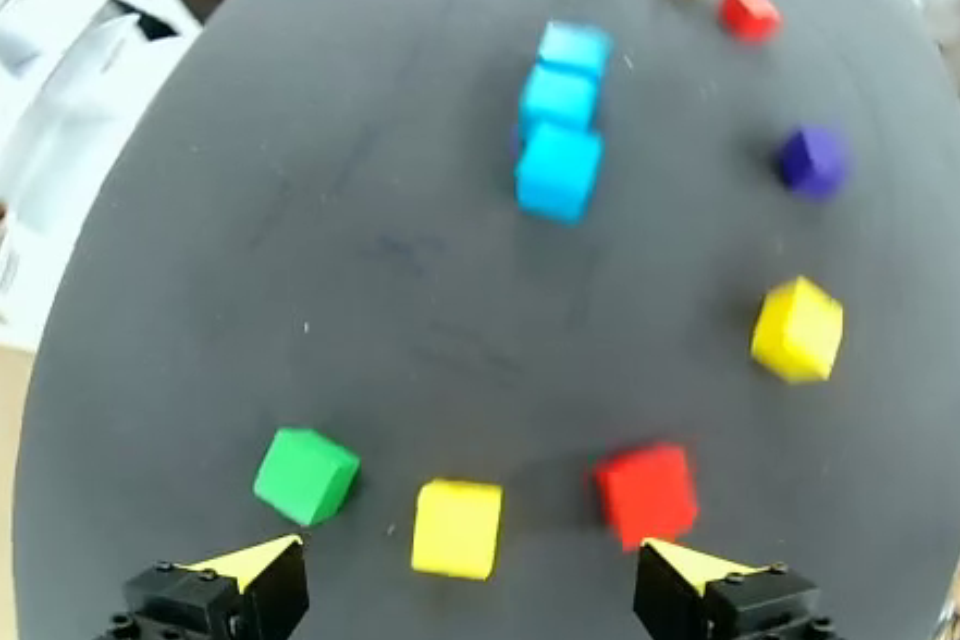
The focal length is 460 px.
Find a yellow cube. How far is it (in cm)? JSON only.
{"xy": [456, 510], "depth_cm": 16.4}
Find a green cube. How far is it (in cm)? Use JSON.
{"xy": [305, 475], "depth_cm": 17.2}
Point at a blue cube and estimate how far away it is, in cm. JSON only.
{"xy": [558, 170], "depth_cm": 17.4}
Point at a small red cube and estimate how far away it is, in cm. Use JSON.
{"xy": [649, 493], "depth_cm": 15.8}
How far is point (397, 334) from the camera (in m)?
0.203
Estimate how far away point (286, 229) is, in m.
0.215
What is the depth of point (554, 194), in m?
0.183
